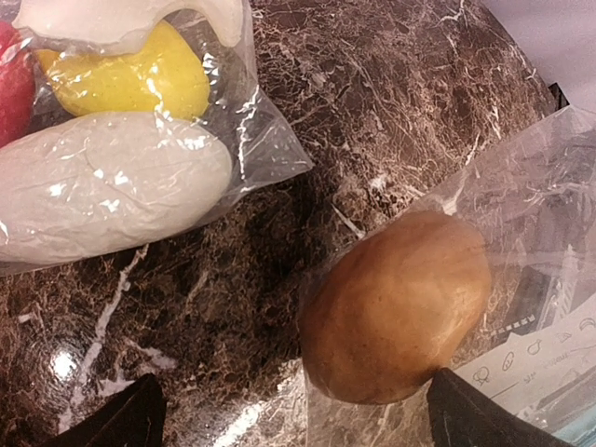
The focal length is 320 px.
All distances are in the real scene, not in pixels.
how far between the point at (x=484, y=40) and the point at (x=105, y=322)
The segment joining the point at (x=484, y=40) and the point at (x=105, y=322) has a length of 0.49 m.
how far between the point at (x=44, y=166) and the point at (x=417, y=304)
The segment joining the point at (x=44, y=166) and the point at (x=417, y=304) has a length of 0.13 m.
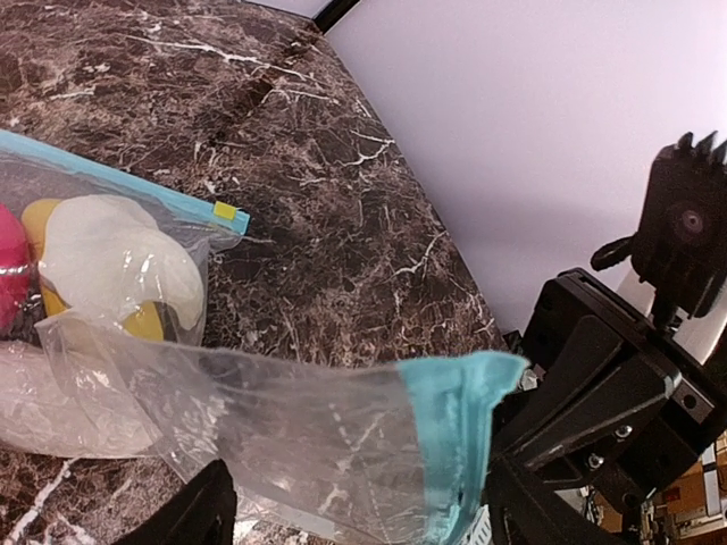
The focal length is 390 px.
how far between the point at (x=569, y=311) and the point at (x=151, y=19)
The segment joining the point at (x=569, y=311) and the point at (x=151, y=19) has a length of 0.49 m.
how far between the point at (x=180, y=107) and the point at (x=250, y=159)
The segment joining the point at (x=180, y=107) and the point at (x=250, y=159) has a length of 0.09 m.
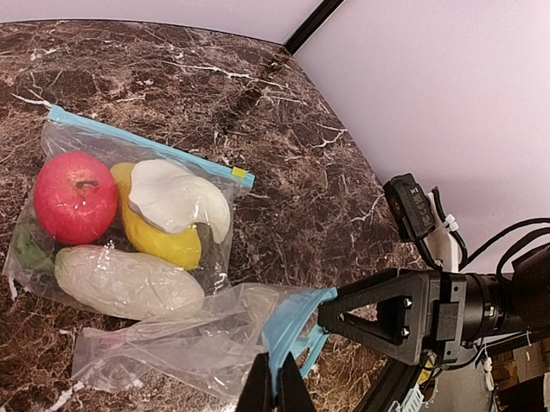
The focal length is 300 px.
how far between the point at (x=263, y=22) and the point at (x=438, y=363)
The segment joining the point at (x=263, y=22) and the point at (x=438, y=363) has a length of 0.76 m.
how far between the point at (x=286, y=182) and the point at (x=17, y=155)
The segment joining the point at (x=286, y=182) and the point at (x=17, y=155) has a length of 0.36 m.
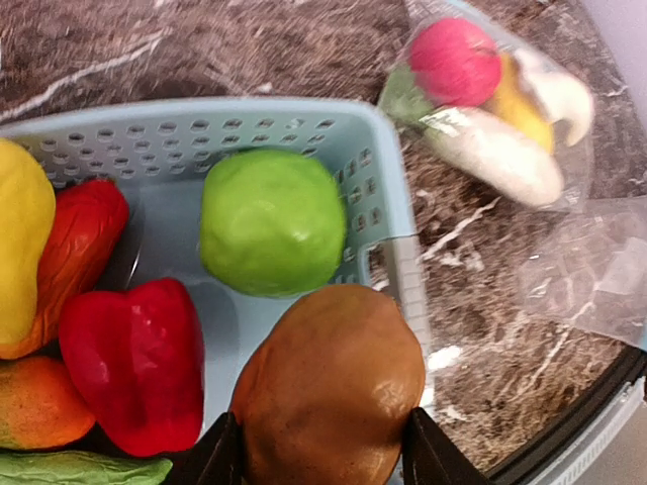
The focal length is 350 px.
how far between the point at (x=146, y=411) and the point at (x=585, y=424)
The segment joining the point at (x=146, y=411) and the point at (x=585, y=424) has a length of 0.46 m.
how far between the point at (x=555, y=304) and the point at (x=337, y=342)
The segment joining the point at (x=555, y=304) and the point at (x=337, y=342) has a length of 0.31 m.
